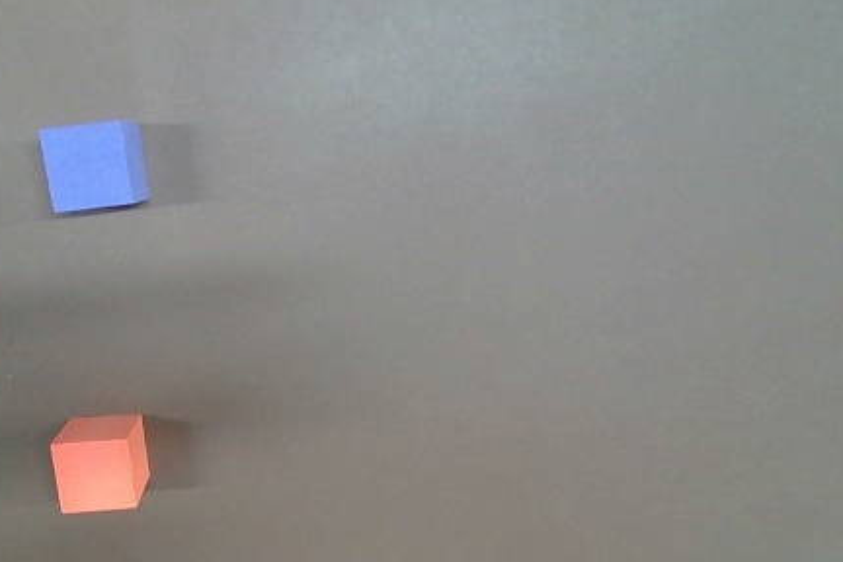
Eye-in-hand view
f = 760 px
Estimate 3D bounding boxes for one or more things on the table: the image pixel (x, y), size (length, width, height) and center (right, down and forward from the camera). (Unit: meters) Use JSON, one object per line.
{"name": "orange cube", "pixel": [98, 463], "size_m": [0.068, 0.066, 0.061], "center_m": [-0.259, 0.145, 0.592]}

